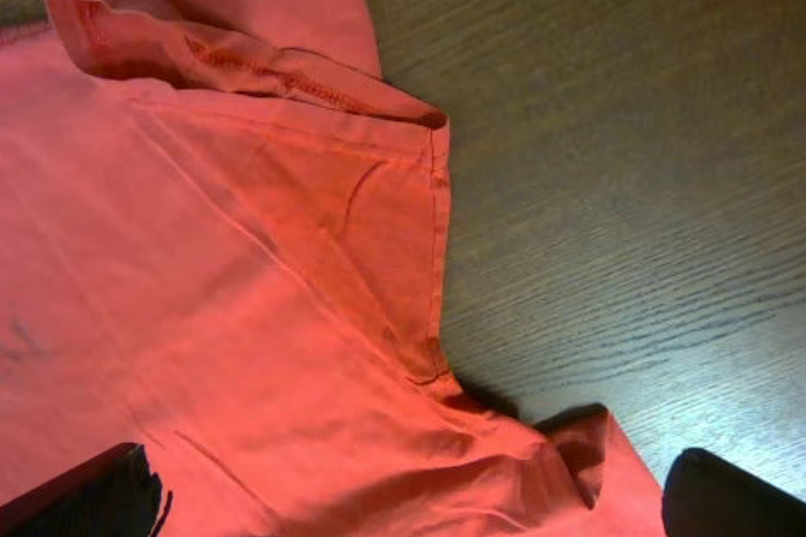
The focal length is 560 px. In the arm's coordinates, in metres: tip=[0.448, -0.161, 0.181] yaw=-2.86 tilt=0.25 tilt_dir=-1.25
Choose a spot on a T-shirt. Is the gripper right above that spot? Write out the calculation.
T-shirt: pixel (156, 170)
Where the gripper would land: (413, 275)
Offset right in the image ≈ -0.127 m
Offset up in the image ≈ 0.050 m
Image right, in the arm's axes = (cos(yaw), sin(yaw)) = (cos(-2.86), sin(-2.86)) = (-0.961, -0.278)
Image up, in the arm's axes = (-sin(yaw), cos(yaw)) = (0.278, -0.961)
Move = offset right * image right + offset up * image up = -0.127 * (-0.961, -0.278) + 0.050 * (0.278, -0.961) = (0.136, -0.013) m
Target = tip + move = (0.448, -0.161) + (0.136, -0.013) = (0.584, -0.174) m
Distance to move = sqrt(0.136^2 + (-0.013)^2) = 0.137 m
Lined up (within 0.02 m)? 0.137 >= 0.02, so no
